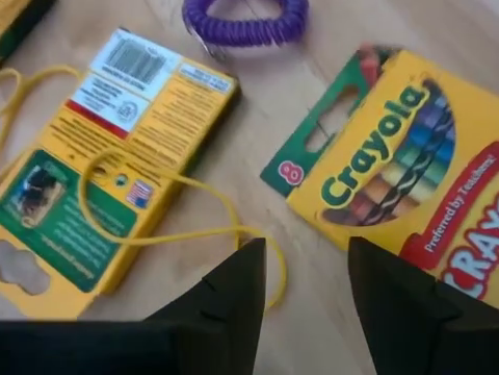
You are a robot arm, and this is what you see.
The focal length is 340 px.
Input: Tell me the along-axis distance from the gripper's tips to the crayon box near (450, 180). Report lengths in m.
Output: 0.006
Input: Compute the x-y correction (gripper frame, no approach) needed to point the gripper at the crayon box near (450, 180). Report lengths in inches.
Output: right by 1.8 / up by 0.8
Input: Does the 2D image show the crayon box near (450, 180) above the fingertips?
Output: yes
